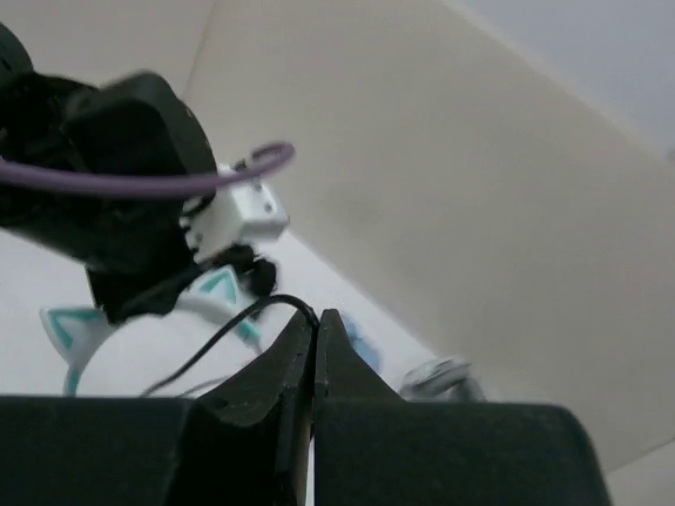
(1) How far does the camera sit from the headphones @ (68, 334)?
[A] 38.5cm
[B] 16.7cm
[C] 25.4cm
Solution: A
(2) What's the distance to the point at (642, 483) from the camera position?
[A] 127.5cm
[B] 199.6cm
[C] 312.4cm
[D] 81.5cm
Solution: D
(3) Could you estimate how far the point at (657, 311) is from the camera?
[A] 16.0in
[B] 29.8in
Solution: B
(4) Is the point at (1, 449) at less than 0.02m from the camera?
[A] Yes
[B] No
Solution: B
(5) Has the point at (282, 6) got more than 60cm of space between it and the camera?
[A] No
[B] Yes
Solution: B
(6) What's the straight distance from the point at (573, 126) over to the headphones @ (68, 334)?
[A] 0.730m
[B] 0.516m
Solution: A
